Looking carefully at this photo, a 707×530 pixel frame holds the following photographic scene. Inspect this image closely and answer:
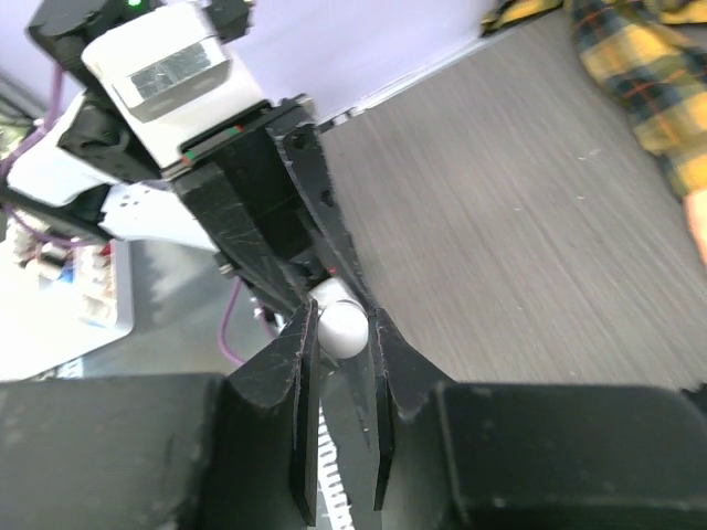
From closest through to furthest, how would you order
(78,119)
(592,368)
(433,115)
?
(78,119)
(592,368)
(433,115)

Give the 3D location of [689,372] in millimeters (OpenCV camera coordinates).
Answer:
(325, 105, 415)

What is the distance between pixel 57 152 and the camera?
0.349m

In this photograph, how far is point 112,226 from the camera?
48.8 cm

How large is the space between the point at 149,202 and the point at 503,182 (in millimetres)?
428

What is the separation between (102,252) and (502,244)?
607mm

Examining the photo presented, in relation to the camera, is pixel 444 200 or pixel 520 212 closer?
pixel 520 212

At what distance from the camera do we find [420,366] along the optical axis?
0.303 feet

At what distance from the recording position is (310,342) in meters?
0.106

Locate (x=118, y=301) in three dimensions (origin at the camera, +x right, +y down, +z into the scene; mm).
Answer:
(-359, 57, 653)

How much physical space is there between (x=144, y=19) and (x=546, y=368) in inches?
18.11

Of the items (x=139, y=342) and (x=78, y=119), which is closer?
(x=78, y=119)

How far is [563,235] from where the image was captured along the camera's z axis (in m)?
0.504

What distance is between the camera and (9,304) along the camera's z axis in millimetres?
728

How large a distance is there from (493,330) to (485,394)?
48.1 cm

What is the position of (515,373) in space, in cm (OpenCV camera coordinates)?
(17.4, 11.8, 46.7)

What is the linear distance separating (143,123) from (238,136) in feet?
0.129

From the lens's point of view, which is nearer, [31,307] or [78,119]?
[78,119]

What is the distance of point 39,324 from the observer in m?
0.693

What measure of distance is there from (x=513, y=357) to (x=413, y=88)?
0.423 m

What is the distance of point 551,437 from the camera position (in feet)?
0.115

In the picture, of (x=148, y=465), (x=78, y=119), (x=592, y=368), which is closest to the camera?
(x=148, y=465)

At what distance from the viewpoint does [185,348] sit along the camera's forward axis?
621 millimetres
